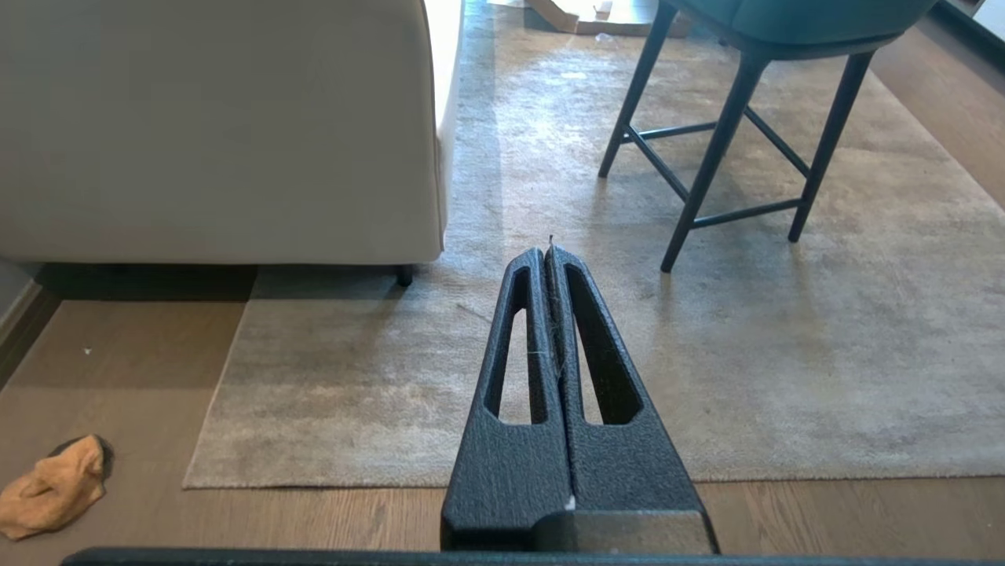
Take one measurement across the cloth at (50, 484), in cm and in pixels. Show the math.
Physical span ≈ 11.4 cm
Edges: (36, 462), (74, 520)
Span in the image = sqrt((74 - 36)^2 + (520 - 462)^2) = 69 px
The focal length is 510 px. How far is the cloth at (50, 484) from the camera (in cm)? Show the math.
Distance = focal length * physical span / span in the image = 510 * 11.4 / 69 = 84.3 cm
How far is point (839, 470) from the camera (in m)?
0.932
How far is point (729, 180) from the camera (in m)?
1.431
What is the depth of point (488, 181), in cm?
138.7
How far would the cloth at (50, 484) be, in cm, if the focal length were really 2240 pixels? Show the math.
Distance = focal length * physical span / span in the image = 2240 * 11.4 / 69 = 370.1 cm
